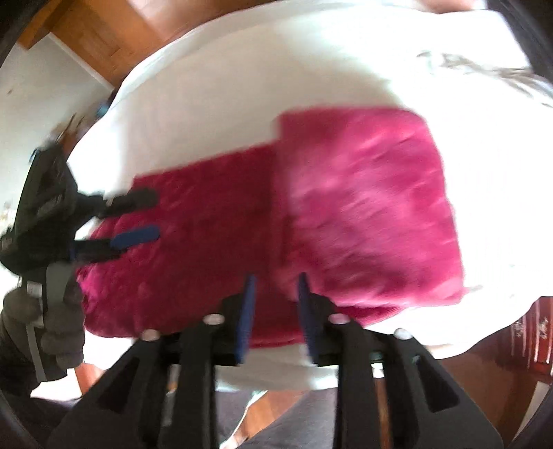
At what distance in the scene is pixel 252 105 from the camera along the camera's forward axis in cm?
27.8

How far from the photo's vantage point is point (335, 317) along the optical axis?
0.08 m

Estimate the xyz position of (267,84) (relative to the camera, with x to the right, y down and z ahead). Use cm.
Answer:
(-1.1, -23.3, 28.0)

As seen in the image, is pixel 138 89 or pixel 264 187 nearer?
pixel 264 187

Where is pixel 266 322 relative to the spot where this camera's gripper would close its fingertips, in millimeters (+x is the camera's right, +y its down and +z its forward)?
(-9, 54, 67)

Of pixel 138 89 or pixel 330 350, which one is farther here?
pixel 138 89

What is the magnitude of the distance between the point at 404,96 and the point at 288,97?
0.565 ft

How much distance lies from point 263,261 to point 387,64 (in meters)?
0.35

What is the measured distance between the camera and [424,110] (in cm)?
20.4

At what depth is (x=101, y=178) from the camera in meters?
0.39

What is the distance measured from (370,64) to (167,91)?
0.41 m

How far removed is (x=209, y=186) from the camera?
9.38 inches

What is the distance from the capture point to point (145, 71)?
0.84 metres

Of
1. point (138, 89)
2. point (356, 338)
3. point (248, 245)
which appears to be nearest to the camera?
point (356, 338)

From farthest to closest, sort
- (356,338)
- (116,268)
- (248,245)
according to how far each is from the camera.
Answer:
(116,268) > (248,245) > (356,338)

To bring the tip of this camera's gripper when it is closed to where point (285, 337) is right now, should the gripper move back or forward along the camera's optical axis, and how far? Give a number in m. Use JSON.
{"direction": "forward", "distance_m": 0.060}

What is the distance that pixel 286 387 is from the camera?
19.7 centimetres

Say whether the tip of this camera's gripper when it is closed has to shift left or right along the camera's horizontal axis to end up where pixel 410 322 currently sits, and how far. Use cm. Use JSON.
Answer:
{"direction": "right", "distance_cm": 14.5}

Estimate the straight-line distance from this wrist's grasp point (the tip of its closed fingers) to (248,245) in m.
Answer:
0.09

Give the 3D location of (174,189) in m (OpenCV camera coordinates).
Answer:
(-0.131, -0.054, 0.252)

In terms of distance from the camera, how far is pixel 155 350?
6.2cm

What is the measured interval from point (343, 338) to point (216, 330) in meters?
0.05

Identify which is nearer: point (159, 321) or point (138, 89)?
point (159, 321)

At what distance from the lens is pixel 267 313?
19.9 cm

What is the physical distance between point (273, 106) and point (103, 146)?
0.51 meters

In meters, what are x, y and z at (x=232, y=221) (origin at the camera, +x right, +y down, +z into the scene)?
(-0.045, -0.010, 0.224)

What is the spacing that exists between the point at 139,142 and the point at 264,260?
37.4 centimetres
